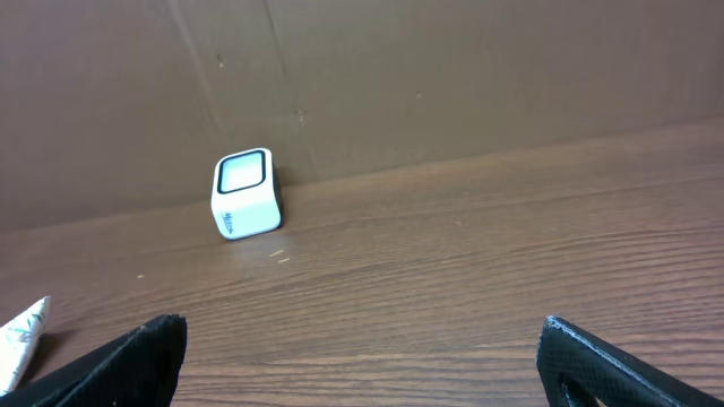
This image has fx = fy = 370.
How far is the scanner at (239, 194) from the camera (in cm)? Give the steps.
Real span ≈ 9.2 cm
Endpoints: (211, 200), (276, 188)
Apparent span = sqrt((276 - 211)^2 + (200 - 188)^2) = 66 px
Depth = focal length * real span / apparent span = 370 * 9.2 / 66 = 51.6 cm
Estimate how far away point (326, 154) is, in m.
0.625
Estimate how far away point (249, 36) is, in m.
0.548
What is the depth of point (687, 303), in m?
0.278
